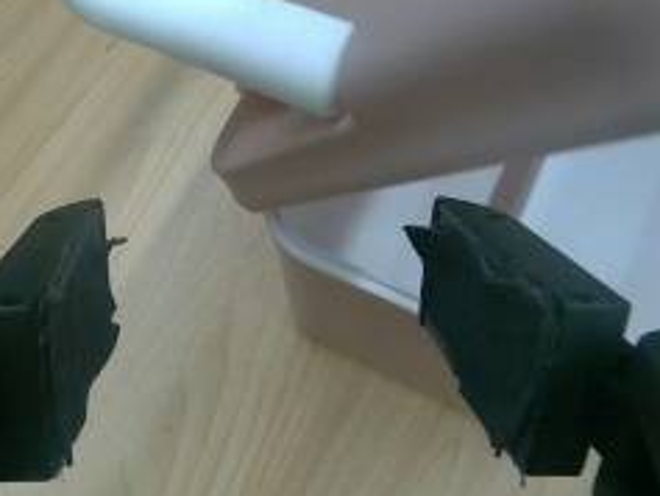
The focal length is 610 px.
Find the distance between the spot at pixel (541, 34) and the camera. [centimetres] Around 9.3 centimetres.
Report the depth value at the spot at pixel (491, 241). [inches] Roughly 3.8 inches from the viewpoint.
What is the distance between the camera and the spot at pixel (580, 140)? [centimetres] Roughly 10.1 centimetres.
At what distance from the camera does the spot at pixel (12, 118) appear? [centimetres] The depth is 36.1 centimetres.
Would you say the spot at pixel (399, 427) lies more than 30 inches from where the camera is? No.
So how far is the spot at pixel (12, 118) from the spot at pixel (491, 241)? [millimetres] Best guess: 357 millimetres.
